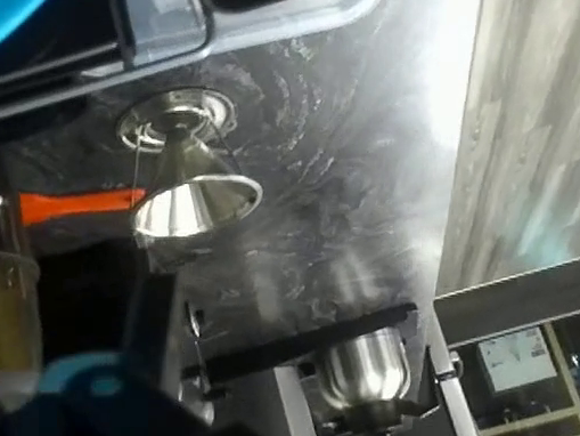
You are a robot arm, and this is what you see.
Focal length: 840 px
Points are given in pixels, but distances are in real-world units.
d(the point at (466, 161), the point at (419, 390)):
1.77m.
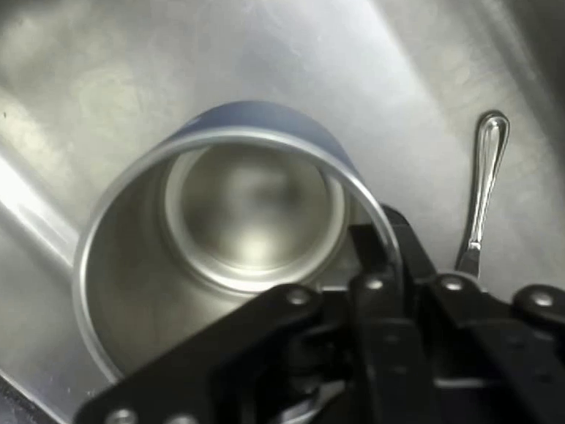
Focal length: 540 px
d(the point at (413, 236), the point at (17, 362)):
0.32m.
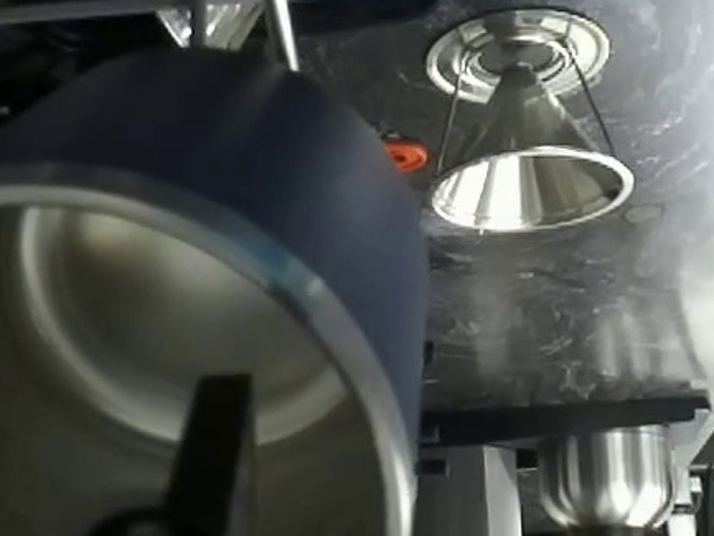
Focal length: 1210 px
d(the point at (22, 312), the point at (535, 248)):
0.74m.
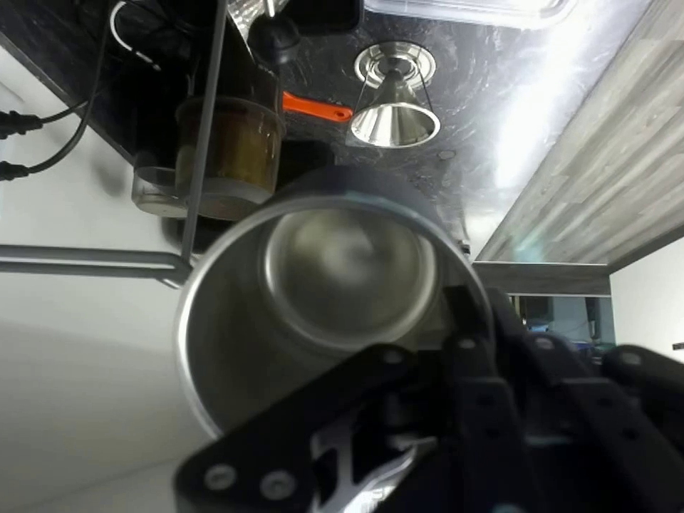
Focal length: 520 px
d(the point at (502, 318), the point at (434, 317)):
0.07m.
